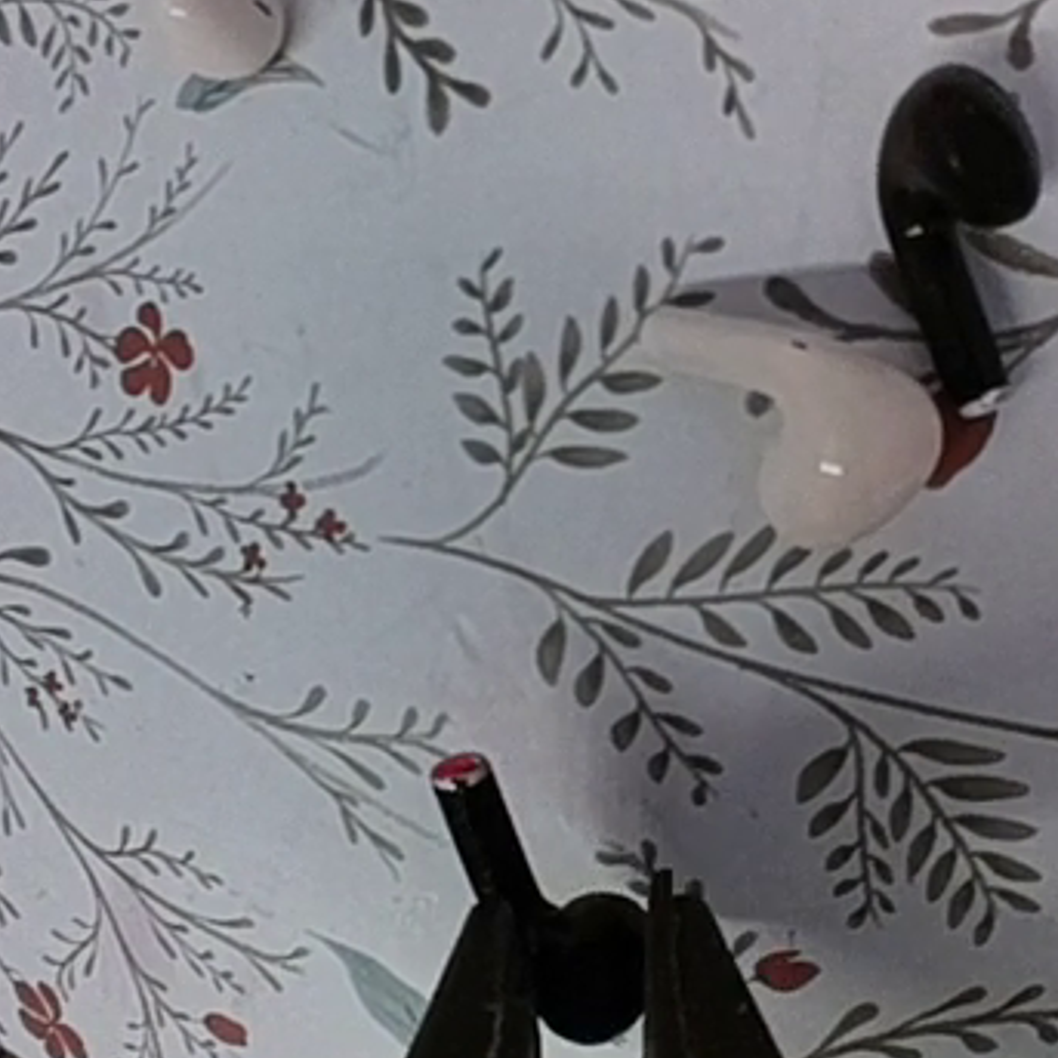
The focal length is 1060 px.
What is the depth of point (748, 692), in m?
0.10
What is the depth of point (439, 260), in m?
0.12
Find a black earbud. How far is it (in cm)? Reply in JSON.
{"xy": [960, 158], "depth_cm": 8.3}
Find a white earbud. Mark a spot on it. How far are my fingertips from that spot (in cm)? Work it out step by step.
Where the fingertips would meet: pixel (591, 939), depth ≈ 9.3 cm
White earbud: pixel (859, 445), depth ≈ 8.9 cm
Forward = object depth − fingertip depth = 8.9 − 9.3 = -0.4 cm
Right of the fingertips ≈ 2.3 cm
Down from the fingertips ≈ -4.8 cm
Total distance = √(forward² + right² + down²) = √((-0.4)² + 2.3² + (-4.8)²) = 5.3 cm
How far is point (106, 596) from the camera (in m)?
0.14
